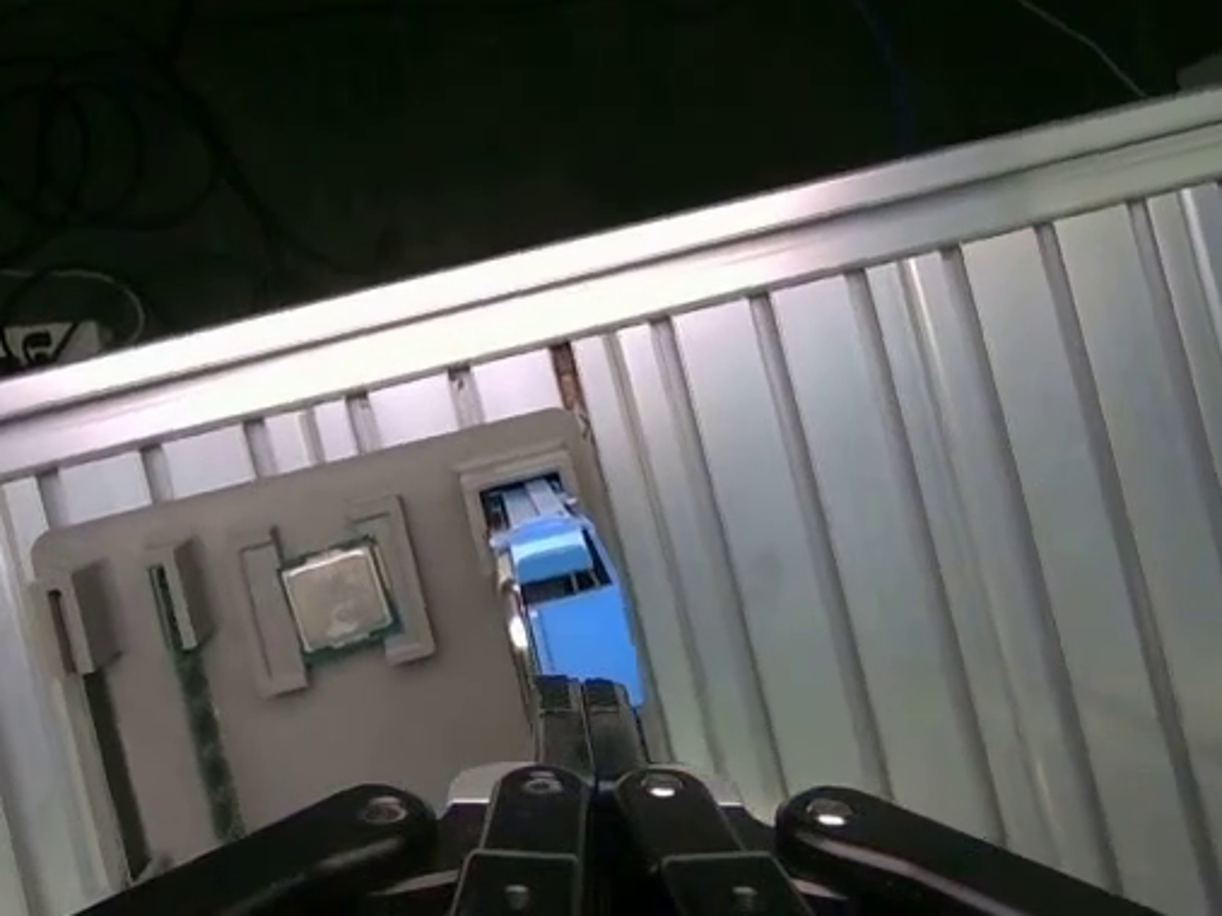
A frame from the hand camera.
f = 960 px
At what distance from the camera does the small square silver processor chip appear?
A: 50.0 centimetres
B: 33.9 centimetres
B
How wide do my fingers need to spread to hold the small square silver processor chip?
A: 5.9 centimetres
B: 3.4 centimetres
B
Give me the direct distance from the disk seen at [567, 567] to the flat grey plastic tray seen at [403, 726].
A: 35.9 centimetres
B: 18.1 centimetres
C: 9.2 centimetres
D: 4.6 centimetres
B
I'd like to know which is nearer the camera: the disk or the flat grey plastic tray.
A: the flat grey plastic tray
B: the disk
B
